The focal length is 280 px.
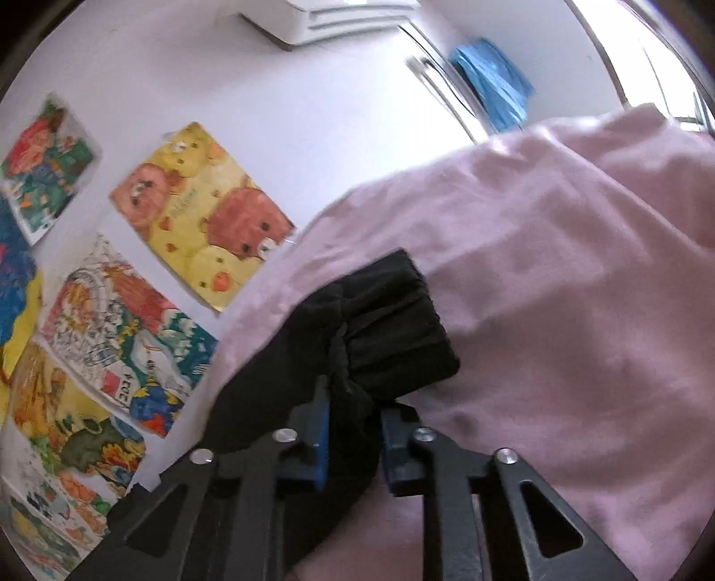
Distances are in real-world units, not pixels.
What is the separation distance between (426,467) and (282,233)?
21.08 inches

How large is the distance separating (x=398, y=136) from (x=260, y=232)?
0.49 m

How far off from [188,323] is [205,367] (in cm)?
9.1

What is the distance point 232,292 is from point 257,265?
73 mm

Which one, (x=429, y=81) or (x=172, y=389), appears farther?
(x=429, y=81)

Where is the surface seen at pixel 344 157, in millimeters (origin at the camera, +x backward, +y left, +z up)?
(-590, 19, 365)

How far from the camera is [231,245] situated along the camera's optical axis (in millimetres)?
482

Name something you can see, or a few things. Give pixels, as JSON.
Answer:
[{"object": "pink sheet", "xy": [558, 291]}, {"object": "blue cloth", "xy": [491, 85]}, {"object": "air conditioner", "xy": [330, 17]}]

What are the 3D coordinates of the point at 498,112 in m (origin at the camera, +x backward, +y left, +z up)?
(-0.779, -0.585, 0.795)

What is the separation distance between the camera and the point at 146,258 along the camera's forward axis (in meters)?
0.39

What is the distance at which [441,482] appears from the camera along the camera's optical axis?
0.06 metres

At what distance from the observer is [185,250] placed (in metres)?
0.43

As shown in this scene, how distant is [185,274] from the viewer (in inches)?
17.24

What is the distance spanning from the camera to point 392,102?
2.131 feet

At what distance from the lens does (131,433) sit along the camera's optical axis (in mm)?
377

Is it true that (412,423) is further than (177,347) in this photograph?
No

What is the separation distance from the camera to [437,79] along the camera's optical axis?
2.337 feet

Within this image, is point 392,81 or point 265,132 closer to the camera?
point 265,132
